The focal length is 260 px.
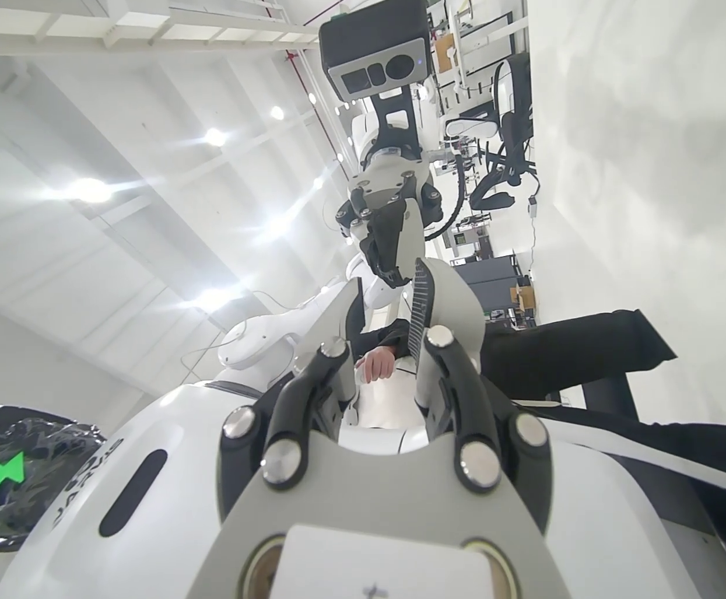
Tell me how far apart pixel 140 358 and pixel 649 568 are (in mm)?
5285

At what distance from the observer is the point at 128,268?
397.5 cm

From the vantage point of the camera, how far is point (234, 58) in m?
4.511

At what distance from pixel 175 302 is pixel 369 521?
5247 millimetres

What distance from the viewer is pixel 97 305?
375.8 centimetres

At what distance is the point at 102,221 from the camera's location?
3642mm

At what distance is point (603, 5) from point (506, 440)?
0.260 metres

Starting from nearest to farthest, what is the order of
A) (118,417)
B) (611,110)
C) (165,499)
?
1. (611,110)
2. (165,499)
3. (118,417)

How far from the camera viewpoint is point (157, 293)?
13.890 feet

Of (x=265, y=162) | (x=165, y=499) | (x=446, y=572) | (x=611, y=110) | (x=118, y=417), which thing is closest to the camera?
(x=446, y=572)

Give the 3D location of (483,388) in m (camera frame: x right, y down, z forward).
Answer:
(0.035, 0.025, 0.073)

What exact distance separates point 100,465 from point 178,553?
0.135 meters

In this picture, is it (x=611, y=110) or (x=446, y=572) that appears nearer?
(x=446, y=572)

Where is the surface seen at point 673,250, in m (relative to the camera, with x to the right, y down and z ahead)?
(0.176, -0.028, 0.130)

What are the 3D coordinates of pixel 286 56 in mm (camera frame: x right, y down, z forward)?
(-1696, -5480, 5528)

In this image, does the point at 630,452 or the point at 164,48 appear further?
the point at 164,48

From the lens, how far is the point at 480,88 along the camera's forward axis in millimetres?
2616

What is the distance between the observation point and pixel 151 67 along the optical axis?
12.086 feet

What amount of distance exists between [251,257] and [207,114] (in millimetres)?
2394

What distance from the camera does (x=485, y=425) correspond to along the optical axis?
0.066m

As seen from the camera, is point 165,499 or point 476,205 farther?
point 476,205

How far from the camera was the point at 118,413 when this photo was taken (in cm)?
406.9

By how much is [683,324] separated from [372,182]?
217mm
